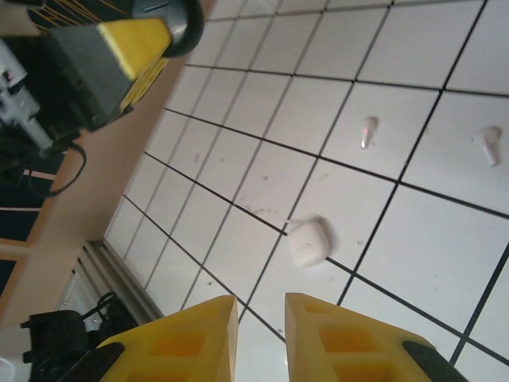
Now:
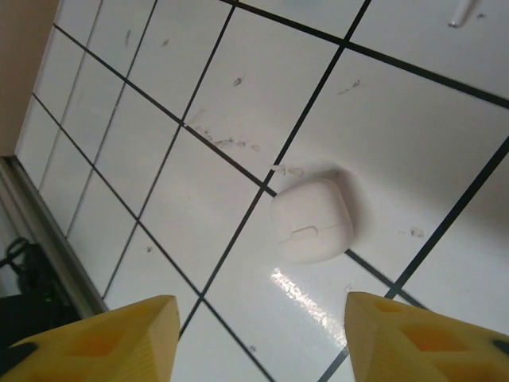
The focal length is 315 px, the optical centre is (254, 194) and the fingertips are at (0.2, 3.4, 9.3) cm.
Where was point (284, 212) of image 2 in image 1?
[292, 240]
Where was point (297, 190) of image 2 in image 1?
[298, 228]
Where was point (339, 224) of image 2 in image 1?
[321, 241]
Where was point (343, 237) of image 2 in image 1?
[323, 249]
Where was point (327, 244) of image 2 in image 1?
[315, 252]
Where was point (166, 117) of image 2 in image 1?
[222, 201]
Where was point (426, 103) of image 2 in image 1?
[357, 181]
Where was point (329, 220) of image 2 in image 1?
[315, 240]
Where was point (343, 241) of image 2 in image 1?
[324, 252]
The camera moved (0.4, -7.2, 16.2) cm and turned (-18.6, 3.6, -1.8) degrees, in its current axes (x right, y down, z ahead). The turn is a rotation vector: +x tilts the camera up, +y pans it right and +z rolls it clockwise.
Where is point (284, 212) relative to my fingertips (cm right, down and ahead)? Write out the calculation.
Match in image 1: (292, 240)
Lens distortion: small
With the camera's turn undone = (292, 240) rotated by (18.6, -3.6, 1.8) degrees = (272, 138)
Shift in y = 138 − 212 = -74 px
Pixels from centre = 138 − 194 = -56 px
Depth = (focal length × move down − pixels from centre × move ahead) ÷ shift = (315 × (-7.2) − (-56) × 16.2) ÷ (-74) = (-2268 − (-907.2)) ÷ (-74) = -1360.8 ÷ (-74) = 18.4 cm
Right of the camera = (x − centre x) × depth ÷ focal length = (284 − 254) × 18.4 ÷ 315 = 1.8 cm
Down from the camera = (y − centre y) × depth ÷ focal length = (212 − 194) × 18.4 ÷ 315 = 1.1 cm
Offset = (right, down, depth) − fingertips = (1.8, 1.1, 18.4) − (0.2, 3.4, 9.3) = (1.6, -2.3, 9.1) cm
Is that point where the fingertips would close? no
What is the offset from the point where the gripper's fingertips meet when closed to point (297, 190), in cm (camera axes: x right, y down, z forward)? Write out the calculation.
Match in image 1: (298, 228)
Lens distortion: small
With the camera's turn undone = (298, 228) rotated by (18.6, -3.6, 1.8) degrees = (279, 126)
Shift in y = 126 − 190 = -64 px
Pixels from centre = 126 − 194 = -68 px
Depth = (focal length × move down − pixels from centre × move ahead) ÷ shift = (315 × (-7.2) − (-68) × 16.2) ÷ (-64) = (-2268 − (-1101.6)) ÷ (-64) = -1166.4 ÷ (-64) = 18.2 cm
Right of the camera = (x − centre x) × depth ÷ focal length = (297 − 254) × 18.2 ÷ 315 = 2.5 cm
Down from the camera = (y − centre y) × depth ÷ focal length = (190 − 194) × 18.2 ÷ 315 = -0.2 cm
Offset = (right, down, depth) − fingertips = (2.5, -0.2, 18.2) − (0.2, 3.4, 9.3) = (2.3, -3.6, 8.9) cm
Is that point where the fingertips would close? no
